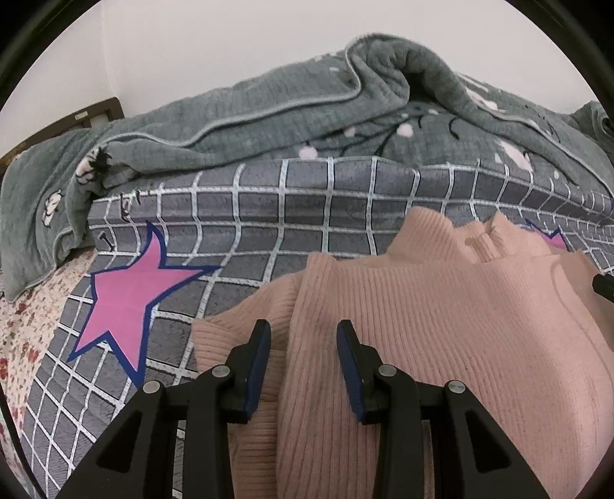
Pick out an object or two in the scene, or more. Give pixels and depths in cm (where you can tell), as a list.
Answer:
- rumpled grey-green quilt (268, 123): 22.0 cm
- floral sheet (27, 326)
- grey checked blanket (307, 215): 21.7 cm
- pink ribbed knit sweater (441, 326): 11.4 cm

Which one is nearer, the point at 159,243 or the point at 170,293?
the point at 170,293

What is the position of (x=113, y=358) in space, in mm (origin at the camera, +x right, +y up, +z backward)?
(-148, -71, -130)

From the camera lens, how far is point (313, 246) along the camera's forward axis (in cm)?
20.6

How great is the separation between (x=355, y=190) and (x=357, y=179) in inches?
0.42

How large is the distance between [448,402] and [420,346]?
51mm

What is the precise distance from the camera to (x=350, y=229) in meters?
0.22

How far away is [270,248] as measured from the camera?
20.6 centimetres

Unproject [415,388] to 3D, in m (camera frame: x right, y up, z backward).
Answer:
(0.038, -0.041, -0.067)

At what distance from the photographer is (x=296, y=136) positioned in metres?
0.22

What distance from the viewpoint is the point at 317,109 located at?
8.52 inches

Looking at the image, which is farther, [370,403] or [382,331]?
[382,331]

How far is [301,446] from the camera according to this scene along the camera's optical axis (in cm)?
7.7

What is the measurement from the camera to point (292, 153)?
22.6cm

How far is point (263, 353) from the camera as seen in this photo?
0.321ft

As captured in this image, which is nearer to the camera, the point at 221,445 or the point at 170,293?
the point at 221,445

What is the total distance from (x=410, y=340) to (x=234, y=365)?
0.09 metres

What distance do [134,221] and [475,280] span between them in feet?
1.06
